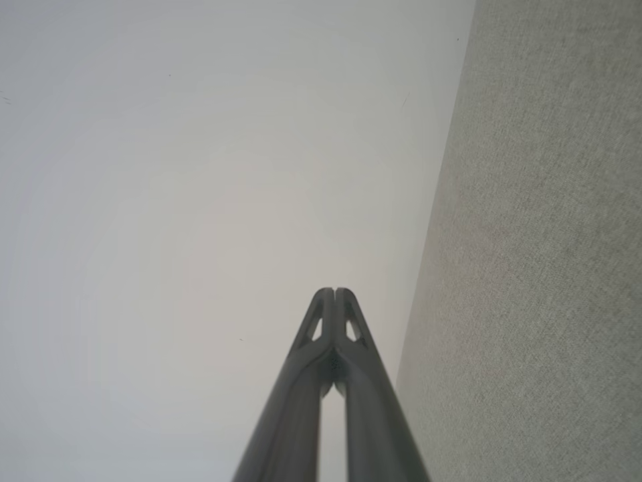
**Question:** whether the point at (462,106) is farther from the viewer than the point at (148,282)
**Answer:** No

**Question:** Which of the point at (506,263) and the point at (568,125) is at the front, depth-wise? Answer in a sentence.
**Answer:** The point at (568,125) sits closer.

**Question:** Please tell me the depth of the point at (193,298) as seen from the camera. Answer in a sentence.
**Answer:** I'd estimate 63.1 cm.

